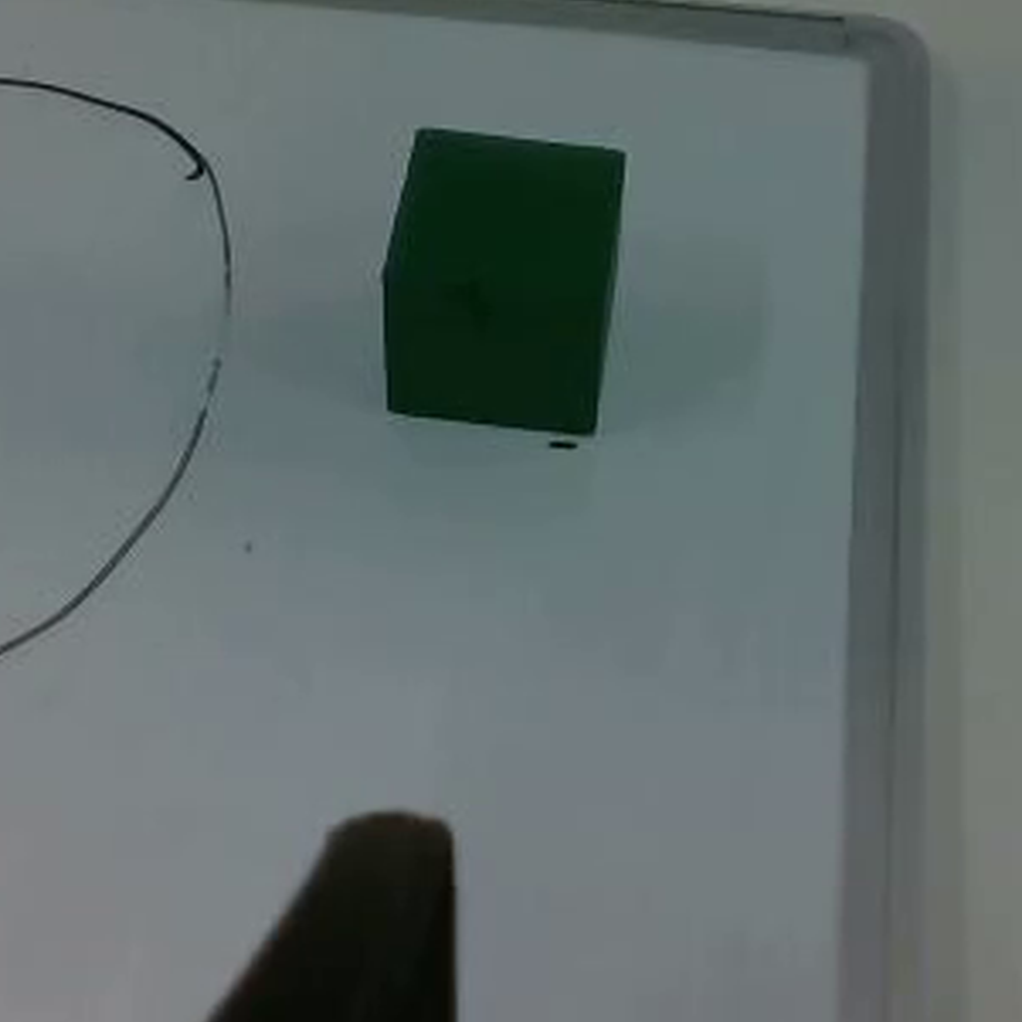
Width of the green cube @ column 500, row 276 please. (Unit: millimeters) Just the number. 50
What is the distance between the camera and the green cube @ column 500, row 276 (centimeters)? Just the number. 44.6
